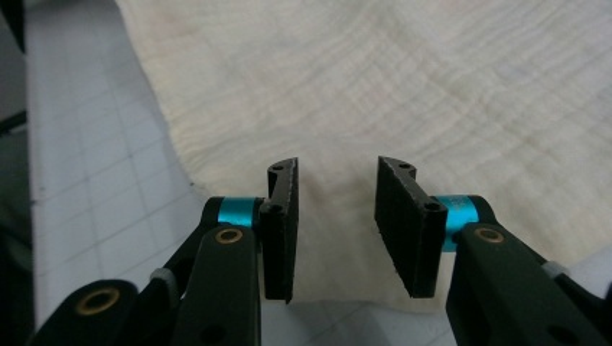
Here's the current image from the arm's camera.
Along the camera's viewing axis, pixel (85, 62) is 208mm out.
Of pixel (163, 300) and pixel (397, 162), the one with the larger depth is pixel (397, 162).
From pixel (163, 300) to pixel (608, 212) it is 142mm.
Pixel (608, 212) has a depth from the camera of 109mm.
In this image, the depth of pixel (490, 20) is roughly 167mm.
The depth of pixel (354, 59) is 168mm.
